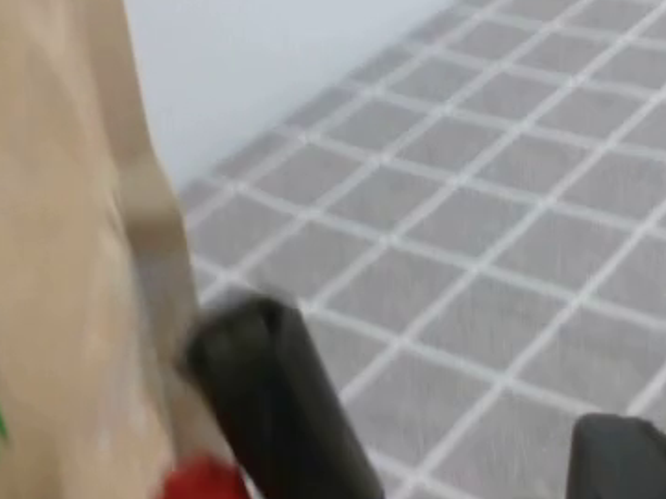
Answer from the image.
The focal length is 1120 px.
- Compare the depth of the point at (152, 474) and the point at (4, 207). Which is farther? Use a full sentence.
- Of the point at (152, 474) and the point at (4, 207), the one with the larger depth is the point at (152, 474).
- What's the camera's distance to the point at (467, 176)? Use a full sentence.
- The point at (467, 176) is at a depth of 18.1 in.
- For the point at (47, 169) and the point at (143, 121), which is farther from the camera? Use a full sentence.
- From the camera's viewpoint, the farther of the point at (47, 169) and the point at (143, 121) is the point at (143, 121).
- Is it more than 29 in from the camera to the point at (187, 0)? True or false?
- False
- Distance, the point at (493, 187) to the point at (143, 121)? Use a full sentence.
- Measured in 3D, the distance from the point at (493, 187) to the point at (143, 121) is 11.1 in.
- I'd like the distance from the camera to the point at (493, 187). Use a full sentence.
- From where the picture was taken, the point at (493, 187) is about 17.7 in away.
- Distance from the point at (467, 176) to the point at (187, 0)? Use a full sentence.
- Measured point to point, the point at (187, 0) and the point at (467, 176) are 5.3 in apart.
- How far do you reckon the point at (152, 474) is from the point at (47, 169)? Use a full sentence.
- The distance from the point at (152, 474) to the point at (47, 169) is 2.4 in.
